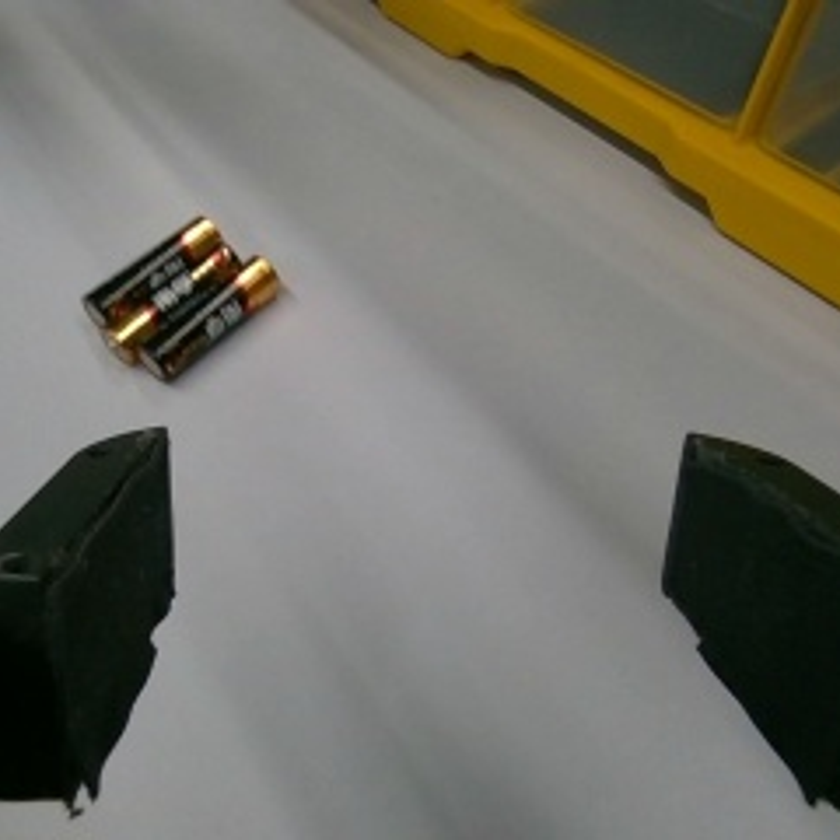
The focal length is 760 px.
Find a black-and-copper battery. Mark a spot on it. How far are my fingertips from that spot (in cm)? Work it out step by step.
Where the fingertips would meet: at (406, 464), depth ≈ 11.2 cm
Black-and-copper battery: at (117, 299), depth ≈ 23.6 cm
Ahead = object depth - fingertip depth = 23.6 - 11.2 = 12.4 cm
Right of the fingertips ≈ -8.0 cm
Down from the fingertips ≈ -4.4 cm
Total distance = √(ahead² + right² + down²) = √(12.4² + (-8.0)² + (-4.4)²) = 15.4 cm
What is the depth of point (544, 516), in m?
0.198
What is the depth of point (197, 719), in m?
0.174
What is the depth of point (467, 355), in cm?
23.1
